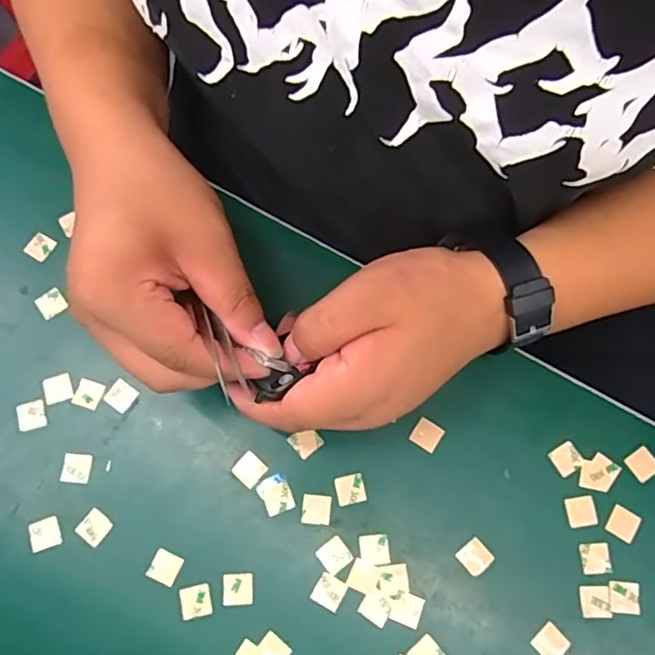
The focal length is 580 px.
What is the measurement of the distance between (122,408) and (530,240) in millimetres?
250

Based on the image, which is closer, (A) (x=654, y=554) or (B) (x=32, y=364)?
(A) (x=654, y=554)

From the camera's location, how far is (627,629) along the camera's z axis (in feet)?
0.966

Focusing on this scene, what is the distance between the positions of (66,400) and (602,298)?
306 millimetres

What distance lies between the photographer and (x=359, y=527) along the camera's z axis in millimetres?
314

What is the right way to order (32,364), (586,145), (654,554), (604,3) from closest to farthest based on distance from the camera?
(604,3) < (586,145) < (654,554) < (32,364)

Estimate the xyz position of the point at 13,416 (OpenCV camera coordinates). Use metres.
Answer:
(-0.182, 0.052, 0.338)

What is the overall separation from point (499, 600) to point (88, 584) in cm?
21.9

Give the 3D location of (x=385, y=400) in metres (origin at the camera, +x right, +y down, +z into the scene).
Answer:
(0.028, 0.035, 0.270)

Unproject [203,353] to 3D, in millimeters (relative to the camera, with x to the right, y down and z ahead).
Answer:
(-55, 12, 260)

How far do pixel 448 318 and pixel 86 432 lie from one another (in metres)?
0.215

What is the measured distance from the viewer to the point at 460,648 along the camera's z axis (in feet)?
0.968

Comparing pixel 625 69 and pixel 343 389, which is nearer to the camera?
pixel 625 69

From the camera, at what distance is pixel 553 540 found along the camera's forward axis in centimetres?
31.0

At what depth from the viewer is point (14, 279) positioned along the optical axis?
36.4 centimetres

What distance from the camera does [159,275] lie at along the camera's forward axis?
25.5 centimetres

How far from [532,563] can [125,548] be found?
221 mm

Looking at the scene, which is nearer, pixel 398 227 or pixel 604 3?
pixel 604 3

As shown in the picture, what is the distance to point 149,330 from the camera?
25.2 cm

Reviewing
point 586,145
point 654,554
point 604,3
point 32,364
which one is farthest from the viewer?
point 32,364

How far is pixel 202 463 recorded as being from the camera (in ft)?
1.072

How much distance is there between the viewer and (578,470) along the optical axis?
32.0 cm

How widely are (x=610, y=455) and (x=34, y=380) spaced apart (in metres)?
0.337
